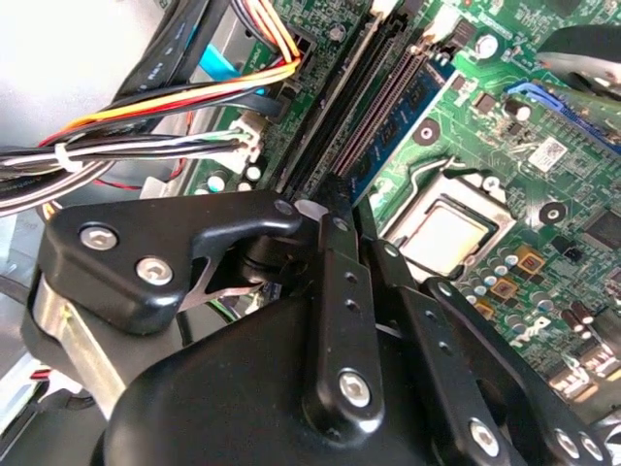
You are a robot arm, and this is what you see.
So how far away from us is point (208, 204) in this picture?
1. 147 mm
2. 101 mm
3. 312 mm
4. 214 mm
2
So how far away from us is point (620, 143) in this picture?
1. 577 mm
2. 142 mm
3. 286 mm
2
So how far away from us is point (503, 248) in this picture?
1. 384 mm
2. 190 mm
2
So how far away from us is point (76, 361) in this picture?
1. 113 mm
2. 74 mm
2
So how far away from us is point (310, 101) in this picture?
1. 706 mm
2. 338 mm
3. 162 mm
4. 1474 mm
3
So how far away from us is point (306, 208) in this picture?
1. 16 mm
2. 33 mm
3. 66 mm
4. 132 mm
4
